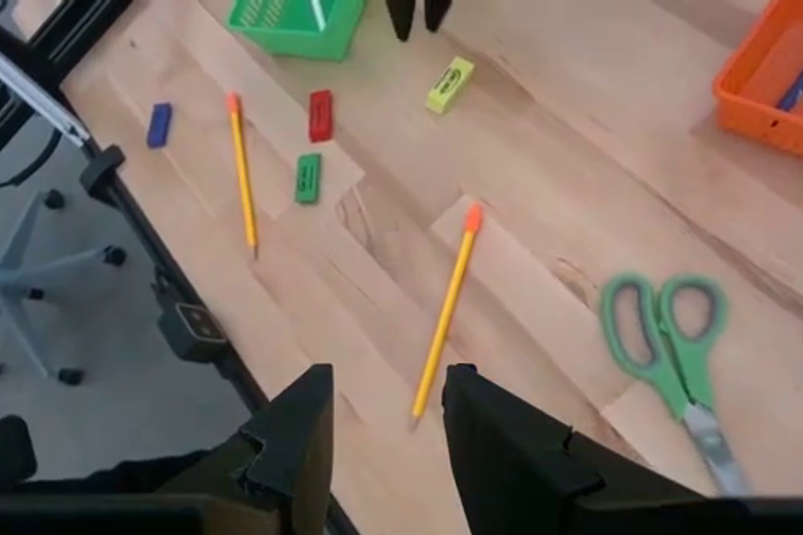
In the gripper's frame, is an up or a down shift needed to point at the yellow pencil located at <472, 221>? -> down
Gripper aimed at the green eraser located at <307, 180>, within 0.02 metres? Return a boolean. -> false
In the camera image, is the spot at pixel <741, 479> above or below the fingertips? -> below
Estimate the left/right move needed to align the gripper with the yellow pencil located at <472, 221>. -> 9.0 centimetres to the right
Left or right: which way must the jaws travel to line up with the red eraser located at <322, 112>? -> left
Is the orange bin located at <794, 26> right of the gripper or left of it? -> right
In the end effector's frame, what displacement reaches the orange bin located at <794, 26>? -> 30.3 centimetres to the right, 10.4 centimetres up, 31.3 centimetres forward
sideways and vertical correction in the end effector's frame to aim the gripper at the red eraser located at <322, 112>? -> 3.3 centimetres to the left, 4.3 centimetres up
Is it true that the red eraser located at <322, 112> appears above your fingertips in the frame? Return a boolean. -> true
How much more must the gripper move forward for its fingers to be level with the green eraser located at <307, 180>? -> 39.5 centimetres
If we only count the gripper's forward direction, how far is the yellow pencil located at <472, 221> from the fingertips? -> 31.8 centimetres
